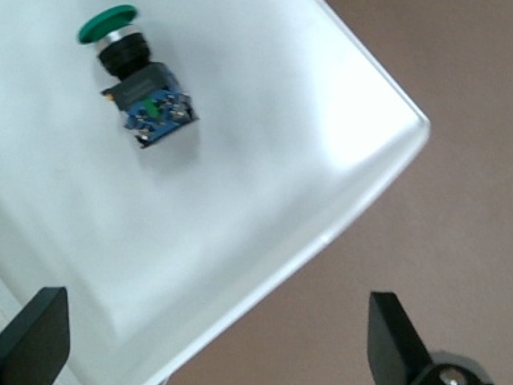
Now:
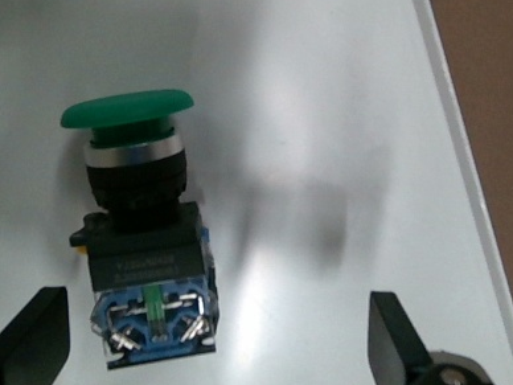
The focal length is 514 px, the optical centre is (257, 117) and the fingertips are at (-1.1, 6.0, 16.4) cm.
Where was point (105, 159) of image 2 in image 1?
[100, 46]
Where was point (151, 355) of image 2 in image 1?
[158, 134]
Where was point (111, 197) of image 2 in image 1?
[112, 63]
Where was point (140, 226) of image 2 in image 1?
[131, 74]
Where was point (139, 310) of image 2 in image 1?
[146, 115]
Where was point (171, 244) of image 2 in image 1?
[145, 74]
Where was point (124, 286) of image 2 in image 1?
[132, 103]
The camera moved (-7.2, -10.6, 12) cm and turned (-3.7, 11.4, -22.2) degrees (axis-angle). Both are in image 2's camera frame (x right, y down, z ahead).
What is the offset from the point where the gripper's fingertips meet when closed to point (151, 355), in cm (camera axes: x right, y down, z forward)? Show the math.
Match in image 1: (158, 134)
Lens distortion: small
Corrected for the turn = (158, 134) rotated by (3.7, -11.4, 22.2) degrees = (56, 40)
Disparity in y = 40 - 355 = -315 px
Pixels from centre = 40 - 117 = -77 px
Depth = (focal length × move down - pixels from centre × move ahead) / disparity = (514 × (-10.6) - (-77) × 12) / (-315) = (-5448.4 - (-924)) / (-315) = -4524.4 / (-315) = 14.4 cm
Right of the camera = (x - centre x) × depth / focal length = (151 - 257) × 14.4 / 514 = -3.0 cm
Down from the camera = (y - centre y) × depth / focal length = (355 - 117) × 14.4 / 514 = 6.7 cm
From the fingertips = (right, down, depth) - fingertips = (-3.0, 6.7, 14.4) - (-1.1, 6.0, 16.4) = (-1.9, 0.7, -2.0) cm
Is that point where the fingertips would close? yes
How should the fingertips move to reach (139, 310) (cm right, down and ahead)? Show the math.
Match in image 1: (146, 115)
Lens distortion: small
Corrected for the turn = (146, 115) rotated by (3.7, -11.4, 22.2) degrees = (51, 16)
Disparity in y = 16 - 310 = -294 px
Pixels from centre = 16 - 117 = -101 px
Depth = (focal length × move down - pixels from centre × move ahead) / disparity = (514 × (-10.6) - (-101) × 12) / (-294) = (-5448.4 - (-1212)) / (-294) = -4236.4 / (-294) = 14.4 cm
Right of the camera = (x - centre x) × depth / focal length = (139 - 257) × 14.4 / 514 = -3.3 cm
Down from the camera = (y - centre y) × depth / focal length = (310 - 117) × 14.4 / 514 = 5.4 cm
From the fingertips = (right, down, depth) - fingertips = (-3.3, 5.4, 14.4) - (-1.1, 6.0, 16.4) = (-2.2, -0.6, -2.0) cm
Is that point where the fingertips would close? maybe
